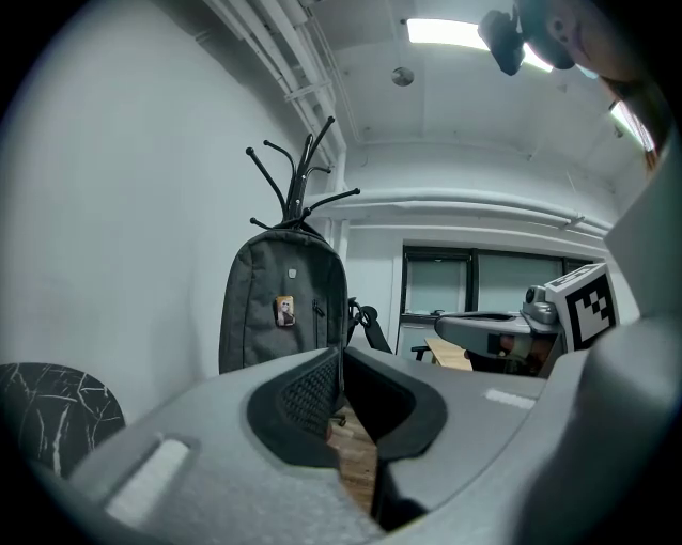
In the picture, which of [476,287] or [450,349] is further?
[476,287]

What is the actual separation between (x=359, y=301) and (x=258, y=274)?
145.9 cm

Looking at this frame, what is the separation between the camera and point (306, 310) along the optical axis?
391 mm

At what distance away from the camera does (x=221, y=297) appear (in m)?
0.90

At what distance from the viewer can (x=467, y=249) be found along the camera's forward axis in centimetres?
169.3

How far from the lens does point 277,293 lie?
1.191 feet

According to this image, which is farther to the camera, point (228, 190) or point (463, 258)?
point (463, 258)

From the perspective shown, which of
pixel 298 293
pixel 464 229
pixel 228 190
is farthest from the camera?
pixel 464 229

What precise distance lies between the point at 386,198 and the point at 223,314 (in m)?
1.40

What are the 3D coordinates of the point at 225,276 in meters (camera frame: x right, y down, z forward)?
(-0.755, 0.026, 0.920)

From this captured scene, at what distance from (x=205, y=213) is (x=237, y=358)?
3.016 feet

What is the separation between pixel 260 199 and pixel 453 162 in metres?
2.14

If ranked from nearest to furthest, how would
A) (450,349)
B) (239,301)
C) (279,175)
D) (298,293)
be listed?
(239,301) → (298,293) → (450,349) → (279,175)

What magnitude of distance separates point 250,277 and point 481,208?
1.81m

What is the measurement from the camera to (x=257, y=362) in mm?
307

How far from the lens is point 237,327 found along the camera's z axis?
291 millimetres

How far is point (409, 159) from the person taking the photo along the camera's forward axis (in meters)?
1.61

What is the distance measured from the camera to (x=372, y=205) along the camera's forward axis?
142.7cm

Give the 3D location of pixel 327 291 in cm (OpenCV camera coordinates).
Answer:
(-3.5, 4.9, 42.1)

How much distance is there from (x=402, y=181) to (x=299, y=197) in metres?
1.57

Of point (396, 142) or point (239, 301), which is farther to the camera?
point (396, 142)

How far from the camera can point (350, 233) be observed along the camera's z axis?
182.8 cm

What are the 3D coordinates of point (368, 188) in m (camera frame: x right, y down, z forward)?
(0.304, -0.937, 1.662)
